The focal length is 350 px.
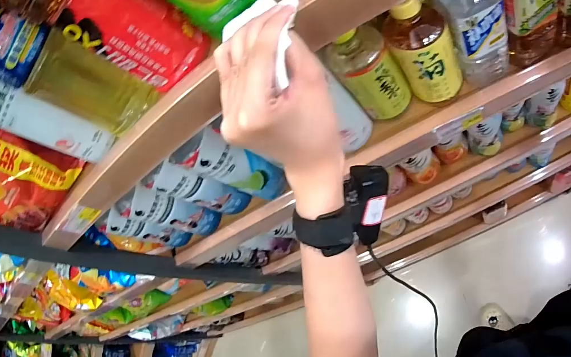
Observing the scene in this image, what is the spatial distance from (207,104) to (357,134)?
221 millimetres

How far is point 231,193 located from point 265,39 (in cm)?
31.0

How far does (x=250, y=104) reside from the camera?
19.7 cm

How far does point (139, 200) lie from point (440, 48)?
0.395 metres

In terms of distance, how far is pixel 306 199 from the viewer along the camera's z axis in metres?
0.258

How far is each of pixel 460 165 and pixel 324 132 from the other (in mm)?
474

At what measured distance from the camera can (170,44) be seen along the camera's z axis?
24.6 centimetres

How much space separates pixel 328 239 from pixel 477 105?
0.268m

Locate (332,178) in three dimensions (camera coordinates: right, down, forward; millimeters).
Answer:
(34, 0, 251)

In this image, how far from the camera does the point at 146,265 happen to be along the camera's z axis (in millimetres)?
640

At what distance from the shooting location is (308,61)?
21.6 cm

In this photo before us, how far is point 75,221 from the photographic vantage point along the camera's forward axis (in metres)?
0.355

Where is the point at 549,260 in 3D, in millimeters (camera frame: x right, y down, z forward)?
(1570, 470, 1605)

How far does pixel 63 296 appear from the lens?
624mm

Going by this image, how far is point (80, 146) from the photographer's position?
0.302m

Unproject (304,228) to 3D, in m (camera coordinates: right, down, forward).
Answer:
(0.015, 0.039, 0.267)

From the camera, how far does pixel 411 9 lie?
279 mm
